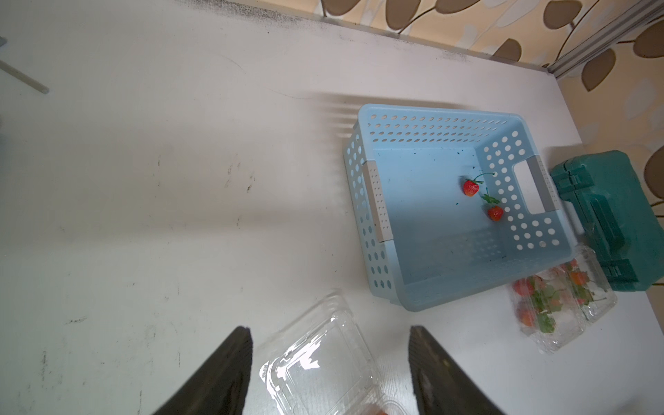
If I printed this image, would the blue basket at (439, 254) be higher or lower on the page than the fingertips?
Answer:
The blue basket at (439, 254) is higher in the image.
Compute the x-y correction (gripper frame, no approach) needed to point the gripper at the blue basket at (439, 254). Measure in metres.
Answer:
It's 0.158 metres right and 0.123 metres down in the gripper's frame.
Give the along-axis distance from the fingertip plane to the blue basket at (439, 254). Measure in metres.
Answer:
The blue basket at (439, 254) is 0.210 metres ahead.
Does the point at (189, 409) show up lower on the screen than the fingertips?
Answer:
Yes.
